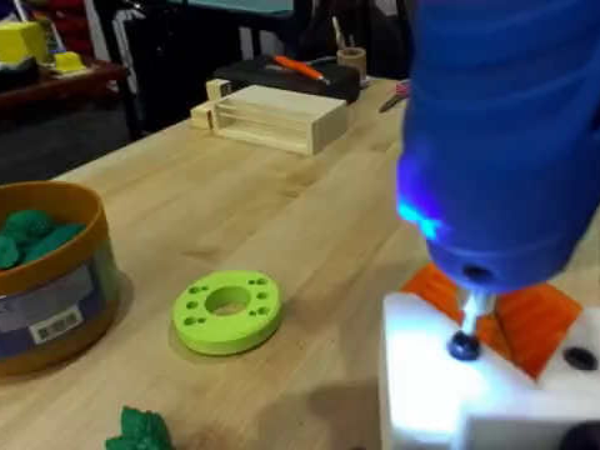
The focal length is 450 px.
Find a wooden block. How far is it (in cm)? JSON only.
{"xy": [281, 119], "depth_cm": 69.1}
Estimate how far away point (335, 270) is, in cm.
45.2
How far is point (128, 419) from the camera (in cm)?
28.2
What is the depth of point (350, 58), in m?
0.917
